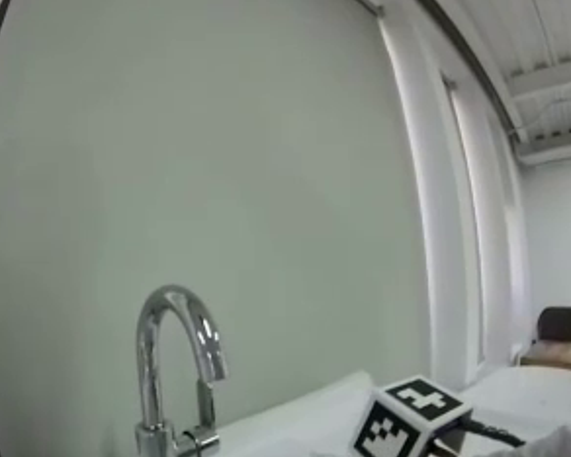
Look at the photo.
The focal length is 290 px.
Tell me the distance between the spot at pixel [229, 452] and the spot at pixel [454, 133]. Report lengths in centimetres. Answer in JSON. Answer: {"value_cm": 163.7}
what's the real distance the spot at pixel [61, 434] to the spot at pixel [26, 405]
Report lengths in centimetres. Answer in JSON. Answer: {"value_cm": 7.4}
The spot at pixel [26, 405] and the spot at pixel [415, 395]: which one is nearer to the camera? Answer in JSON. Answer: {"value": "spot at pixel [415, 395]"}
